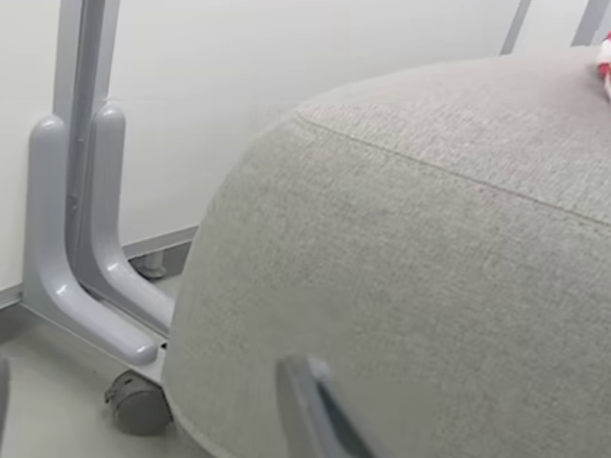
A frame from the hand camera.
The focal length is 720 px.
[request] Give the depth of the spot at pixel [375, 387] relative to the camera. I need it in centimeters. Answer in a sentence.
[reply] I'd estimate 37.7cm.
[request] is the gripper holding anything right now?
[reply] doesn't look like it's holding anything
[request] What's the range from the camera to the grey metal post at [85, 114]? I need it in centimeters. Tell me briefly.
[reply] Maybe 65.5cm.
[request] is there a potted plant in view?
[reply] no, there isn't one
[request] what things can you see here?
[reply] a rounded grey fabric seat, white panels with grey metal frames, a caster wheel, a bit of something red and white, and part of the gripper.
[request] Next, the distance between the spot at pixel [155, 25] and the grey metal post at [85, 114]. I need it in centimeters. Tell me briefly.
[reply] 11.0cm
